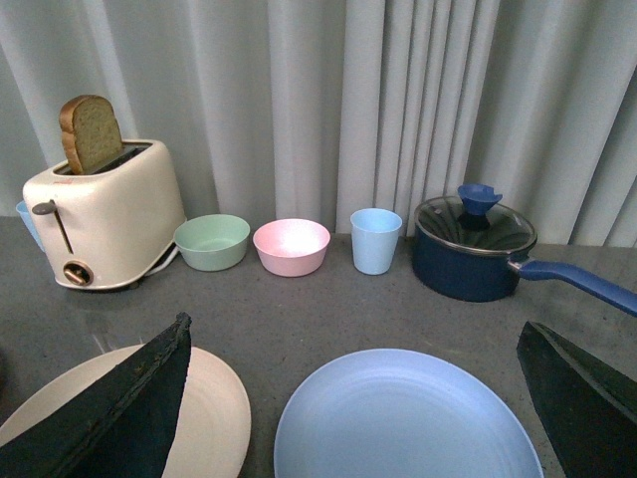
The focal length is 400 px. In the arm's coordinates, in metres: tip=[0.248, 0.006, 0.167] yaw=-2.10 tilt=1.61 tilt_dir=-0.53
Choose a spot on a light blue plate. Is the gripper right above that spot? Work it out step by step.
Light blue plate: pixel (381, 412)
Spot straight below the gripper: below the picture
Error right in the picture ≈ 0.045 m
Error up in the picture ≈ 0.190 m
Picture right, in the arm's axes = (cos(yaw), sin(yaw)) = (cos(-2.10), sin(-2.10)) = (-0.505, -0.863)
Picture up, in the arm's axes = (-sin(yaw), cos(yaw)) = (0.863, -0.505)
Move = error right × picture right + error up × picture up = 0.045 × (-0.505, -0.863) + 0.190 × (0.863, -0.505) = (0.141, -0.135) m
Goal = tip + move = (0.248, 0.006) + (0.141, -0.135) = (0.389, -0.129) m
Distance to move = √(0.141² + (-0.135)²) = 0.195 m
Lined up (within 0.02 m)? 0.195 ≥ 0.02, so no
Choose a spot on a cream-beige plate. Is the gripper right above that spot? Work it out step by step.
Cream-beige plate: pixel (209, 448)
Spot straight below the gripper: below the picture
Error right in the picture ≈ -0.113 m
Error up in the picture ≈ 0.147 m
Picture right, in the arm's axes = (cos(yaw), sin(yaw)) = (cos(-2.10), sin(-2.10)) = (-0.505, -0.863)
Picture up, in the arm's axes = (-sin(yaw), cos(yaw)) = (0.863, -0.505)
Move = error right × picture right + error up × picture up = -0.113 × (-0.505, -0.863) + 0.147 × (0.863, -0.505) = (0.184, 0.023) m
Goal = tip + move = (0.248, 0.006) + (0.184, 0.023) = (0.432, 0.029) m
Distance to move = √(0.184² + 0.023²) = 0.185 m
Lined up (within 0.02 m)? 0.185 ≥ 0.02, so no
